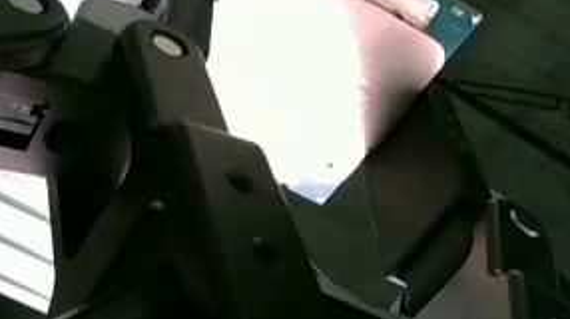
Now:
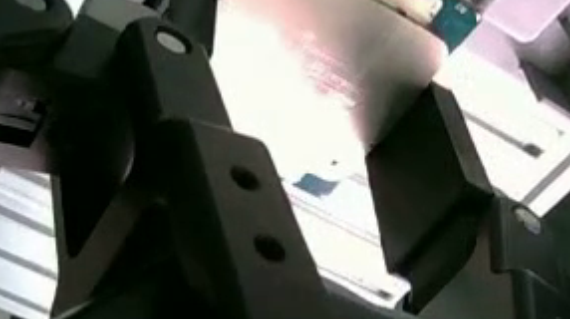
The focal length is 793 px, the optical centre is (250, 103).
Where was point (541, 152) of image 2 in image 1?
hidden
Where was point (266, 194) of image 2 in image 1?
on the gripper
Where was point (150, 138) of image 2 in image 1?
on the gripper
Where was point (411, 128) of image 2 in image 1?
on the gripper
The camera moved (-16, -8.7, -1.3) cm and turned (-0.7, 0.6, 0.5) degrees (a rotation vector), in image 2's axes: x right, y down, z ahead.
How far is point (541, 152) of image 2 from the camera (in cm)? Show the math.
In image 1: hidden, so can't triangulate
Estimated depth ≈ 50.7 cm
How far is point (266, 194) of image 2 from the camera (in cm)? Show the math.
In image 1: it moves with the camera, so can't triangulate
Estimated depth ≈ 8.8 cm
